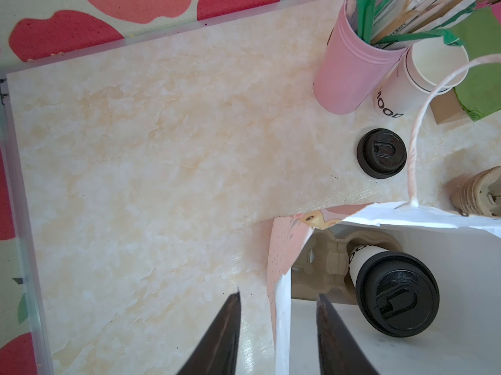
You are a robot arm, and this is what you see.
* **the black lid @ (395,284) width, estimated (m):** 0.087
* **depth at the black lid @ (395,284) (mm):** 231
